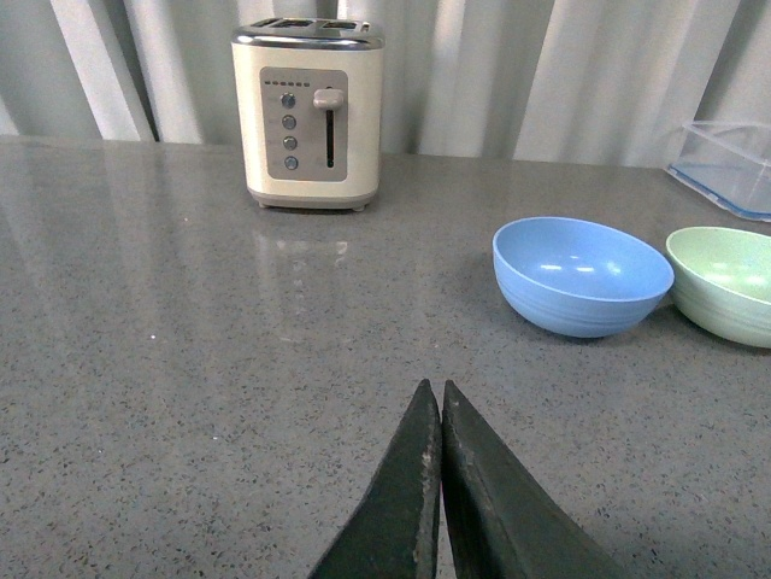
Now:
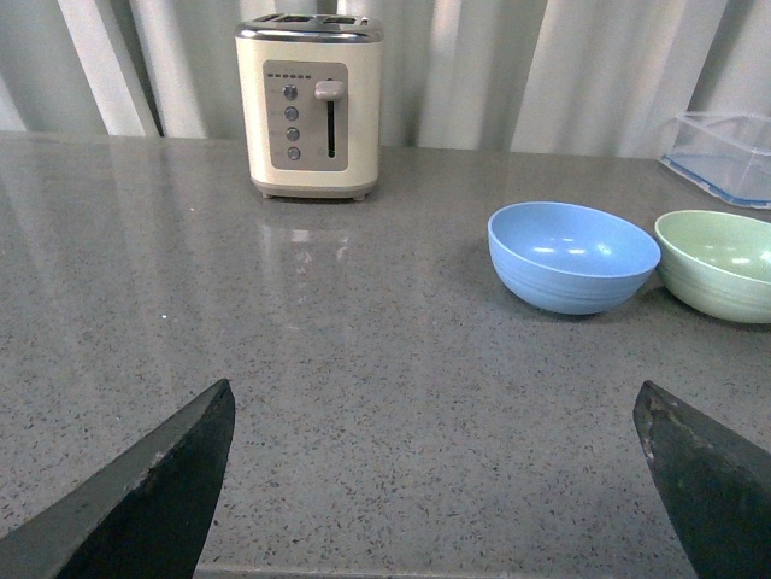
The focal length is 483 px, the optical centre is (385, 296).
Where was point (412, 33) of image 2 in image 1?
[414, 38]
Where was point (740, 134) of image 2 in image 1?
[748, 144]
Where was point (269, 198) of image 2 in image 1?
[265, 208]
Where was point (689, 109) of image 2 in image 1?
[696, 118]
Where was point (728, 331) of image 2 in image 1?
[742, 355]
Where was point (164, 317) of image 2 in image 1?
[153, 338]
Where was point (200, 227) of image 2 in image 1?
[194, 238]
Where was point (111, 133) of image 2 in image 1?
[104, 137]
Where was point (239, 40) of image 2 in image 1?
[235, 46]
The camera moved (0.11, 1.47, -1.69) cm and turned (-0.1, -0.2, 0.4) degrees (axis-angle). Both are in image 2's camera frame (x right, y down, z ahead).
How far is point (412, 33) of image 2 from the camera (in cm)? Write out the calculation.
Same point in image 1: (414, 38)
Lens distortion: small
Without the rotation = (414, 38) rotated by (0.1, 0.2, -0.4) degrees = (414, 37)
Disparity in y = 37 − 33 = 4 px, too small to triangulate
Depth ≈ 72.3 cm
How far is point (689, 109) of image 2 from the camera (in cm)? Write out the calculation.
Same point in image 1: (696, 118)
Lens distortion: small
Without the rotation = (696, 118) rotated by (0.1, 0.2, -0.4) degrees = (697, 114)
Disparity in x = 697 − 689 = 8 px, too small to triangulate
Depth ≈ 76.0 cm
